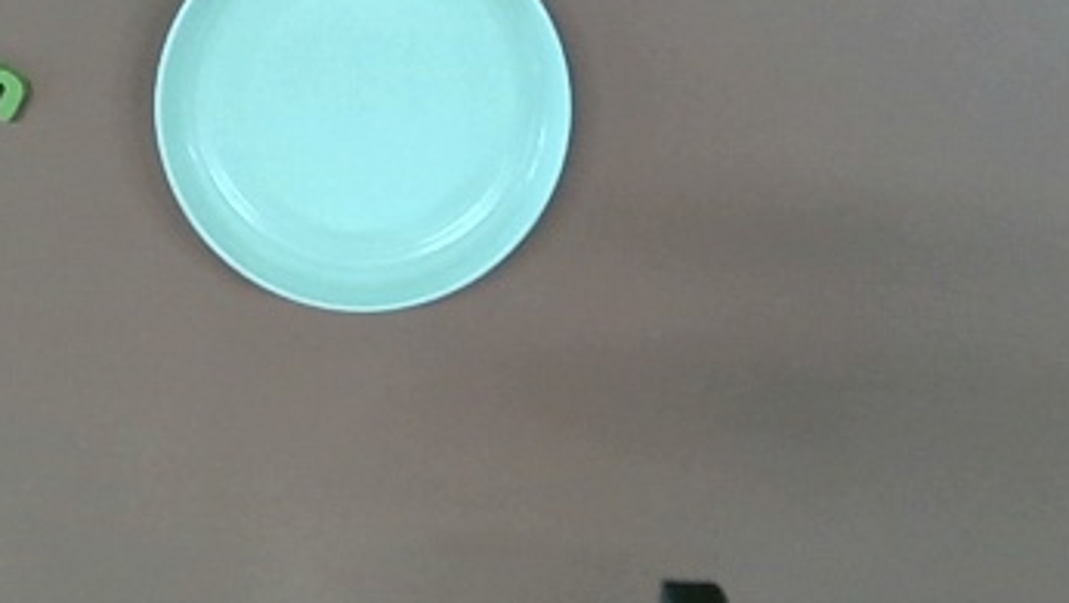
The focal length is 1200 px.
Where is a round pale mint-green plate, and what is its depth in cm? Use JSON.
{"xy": [366, 112], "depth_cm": 58.9}
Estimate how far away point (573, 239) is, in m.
0.612
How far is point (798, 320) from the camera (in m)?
0.625
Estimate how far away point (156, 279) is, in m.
0.614
